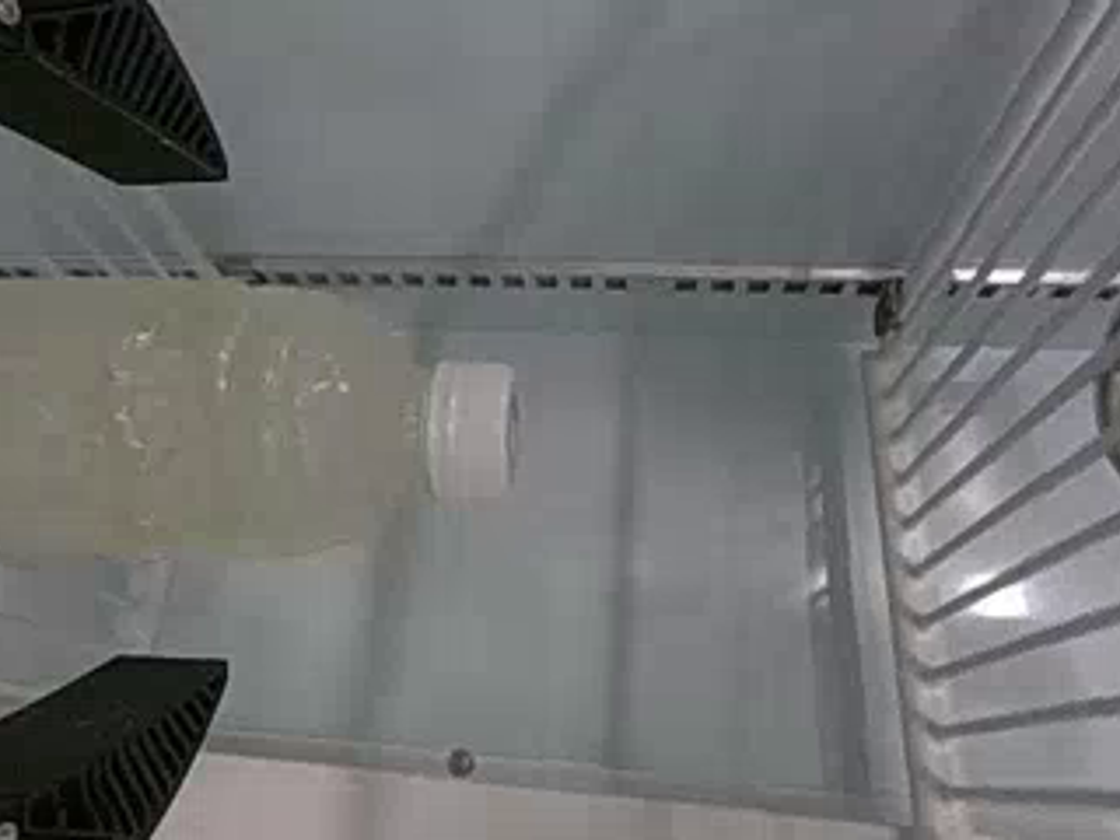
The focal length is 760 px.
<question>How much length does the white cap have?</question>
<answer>2.9 centimetres.</answer>
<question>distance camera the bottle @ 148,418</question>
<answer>15.2 centimetres.</answer>
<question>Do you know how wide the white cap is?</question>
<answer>1.9 centimetres.</answer>
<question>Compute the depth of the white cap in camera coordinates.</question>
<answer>16.2 centimetres.</answer>
